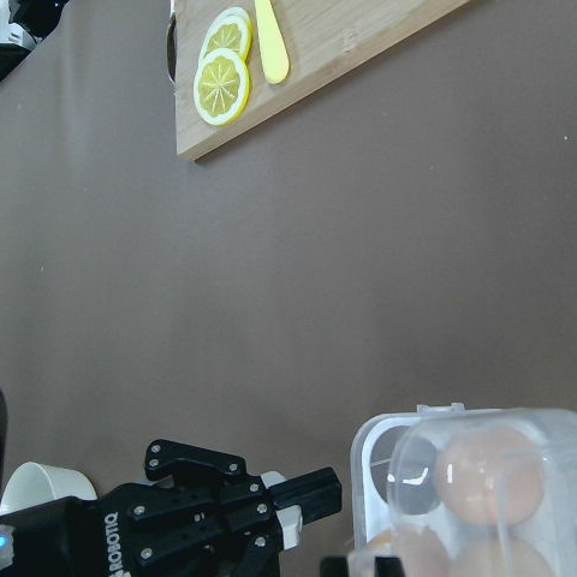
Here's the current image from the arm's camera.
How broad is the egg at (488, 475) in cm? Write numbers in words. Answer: Four centimetres
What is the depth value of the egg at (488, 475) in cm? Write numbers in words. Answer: Twenty-three centimetres
